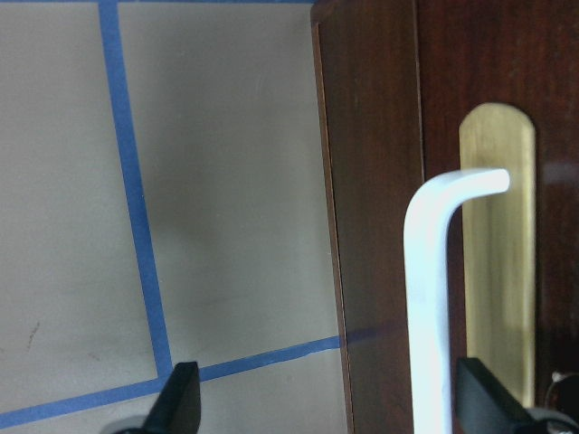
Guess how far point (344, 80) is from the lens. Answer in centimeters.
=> 23.9
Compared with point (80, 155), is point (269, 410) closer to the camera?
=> no
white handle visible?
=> yes
